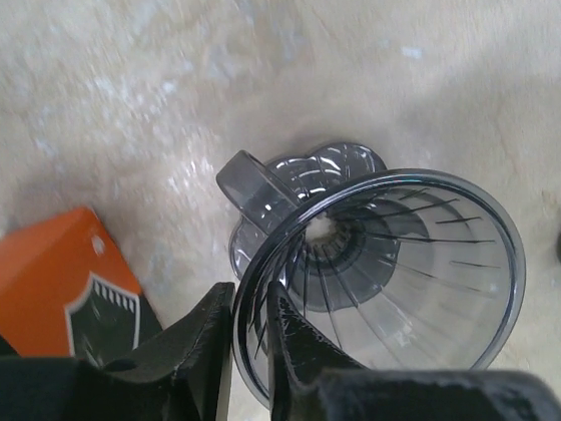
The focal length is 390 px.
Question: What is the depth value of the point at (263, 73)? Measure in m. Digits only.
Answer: 0.183

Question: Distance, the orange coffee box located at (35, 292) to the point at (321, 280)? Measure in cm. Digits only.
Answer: 11.8

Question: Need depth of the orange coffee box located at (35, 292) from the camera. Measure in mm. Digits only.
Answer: 141

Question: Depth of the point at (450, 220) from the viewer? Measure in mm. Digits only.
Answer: 147

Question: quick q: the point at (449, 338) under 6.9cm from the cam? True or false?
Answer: False.

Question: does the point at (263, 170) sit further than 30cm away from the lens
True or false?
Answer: False.

